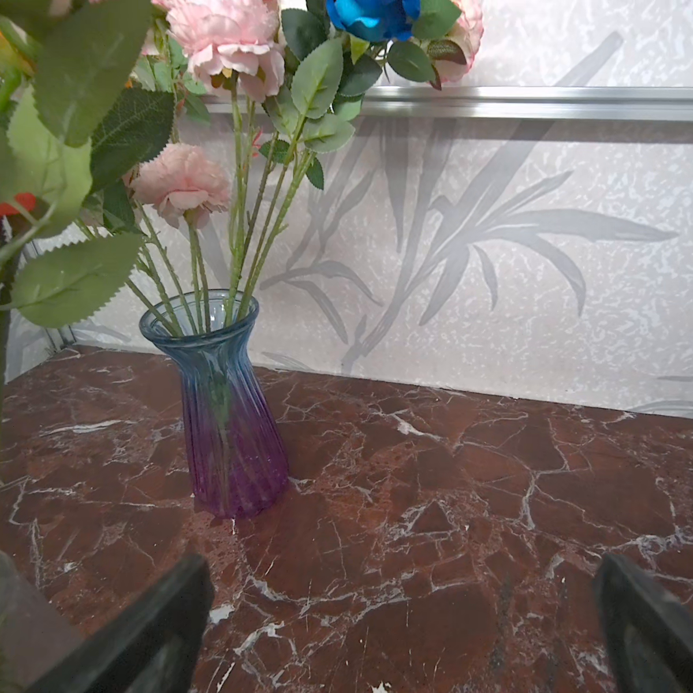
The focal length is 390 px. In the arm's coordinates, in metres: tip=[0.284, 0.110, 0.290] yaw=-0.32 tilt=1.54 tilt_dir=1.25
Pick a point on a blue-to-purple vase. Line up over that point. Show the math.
Blue-to-purple vase: pixel (227, 413)
Going straight down, the gripper lands: below the picture
Error right in the picture ~ -0.163 m
Error up in the picture ~ 0.248 m
Picture right, in the arm's axes = (cos(yaw), sin(yaw)) = (cos(-0.32), sin(-0.32)) = (0.949, -0.315)
Picture up, in the arm's axes = (-sin(yaw), cos(yaw)) = (0.315, 0.949)
Move = error right * picture right + error up * picture up = -0.163 * (0.949, -0.315) + 0.248 * (0.315, 0.949) = (-0.077, 0.287) m
Goal = tip + move = (0.284, 0.110) + (-0.077, 0.287) = (0.207, 0.397) m
Distance to move = sqrt((-0.077)**2 + 0.287**2) = 0.297 m
Already lined up (within 0.02 m)? 0.297 >= 0.02, so no
